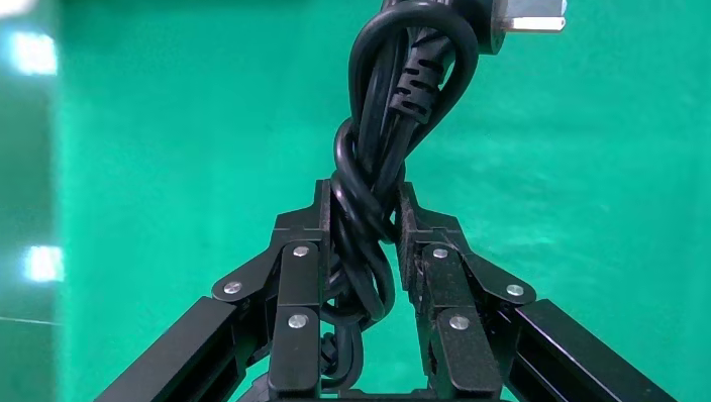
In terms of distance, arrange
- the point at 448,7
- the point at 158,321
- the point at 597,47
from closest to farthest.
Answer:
the point at 448,7 → the point at 597,47 → the point at 158,321

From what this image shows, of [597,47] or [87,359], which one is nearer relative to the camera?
[597,47]

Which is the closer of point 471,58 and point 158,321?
point 471,58

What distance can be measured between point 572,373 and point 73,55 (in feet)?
1.359

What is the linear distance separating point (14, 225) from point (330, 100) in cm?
30.9

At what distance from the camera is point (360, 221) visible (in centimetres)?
14.6

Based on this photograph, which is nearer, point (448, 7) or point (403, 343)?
point (448, 7)

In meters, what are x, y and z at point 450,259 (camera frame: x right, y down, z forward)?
(0.025, 0.015, 0.117)

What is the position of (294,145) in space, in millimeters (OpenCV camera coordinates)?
(-46, -41, 326)

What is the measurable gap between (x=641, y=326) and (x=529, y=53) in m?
0.195

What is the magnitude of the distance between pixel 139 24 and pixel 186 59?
5.1 cm

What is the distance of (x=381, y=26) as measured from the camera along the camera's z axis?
130 mm

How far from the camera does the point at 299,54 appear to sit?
31.9cm

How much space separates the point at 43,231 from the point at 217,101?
202 mm

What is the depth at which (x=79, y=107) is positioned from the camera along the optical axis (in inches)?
14.07

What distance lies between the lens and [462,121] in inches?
11.92

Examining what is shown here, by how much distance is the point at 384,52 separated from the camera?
0.440 feet

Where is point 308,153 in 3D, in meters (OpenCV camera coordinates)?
(-0.035, -0.036, 0.324)

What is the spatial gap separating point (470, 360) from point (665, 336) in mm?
281

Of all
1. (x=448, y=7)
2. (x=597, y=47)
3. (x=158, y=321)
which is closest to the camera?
(x=448, y=7)

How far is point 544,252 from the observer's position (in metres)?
0.301

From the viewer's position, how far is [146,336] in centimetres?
36.4

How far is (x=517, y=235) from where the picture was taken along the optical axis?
30.3 centimetres
